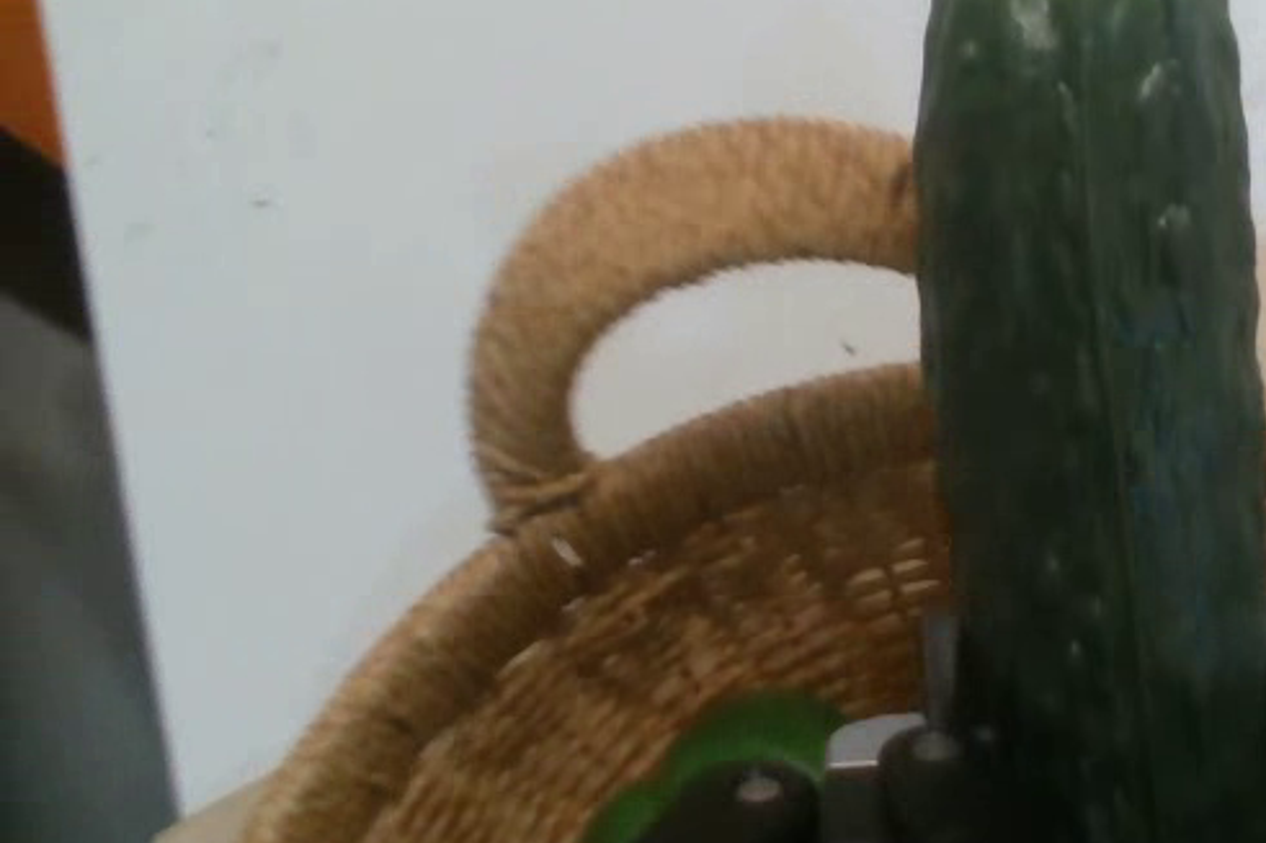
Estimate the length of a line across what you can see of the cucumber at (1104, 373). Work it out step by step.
Real span ≈ 3.2 cm
Edges: (928, 386), (1257, 363)
Apparent span = √((1257 − 928)² + (386 − 363)²) = 330 px
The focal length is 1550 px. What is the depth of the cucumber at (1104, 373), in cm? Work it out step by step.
Distance from the camera = focal length × real span / apparent span = 1550 × 3.2 / 330 = 15.0 cm
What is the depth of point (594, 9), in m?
0.43
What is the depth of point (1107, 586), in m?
0.14
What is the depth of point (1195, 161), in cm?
14.3
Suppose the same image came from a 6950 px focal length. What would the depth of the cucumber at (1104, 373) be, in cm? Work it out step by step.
Distance from the camera = focal length × real span / apparent span = 6950 × 3.2 / 330 = 67.4 cm
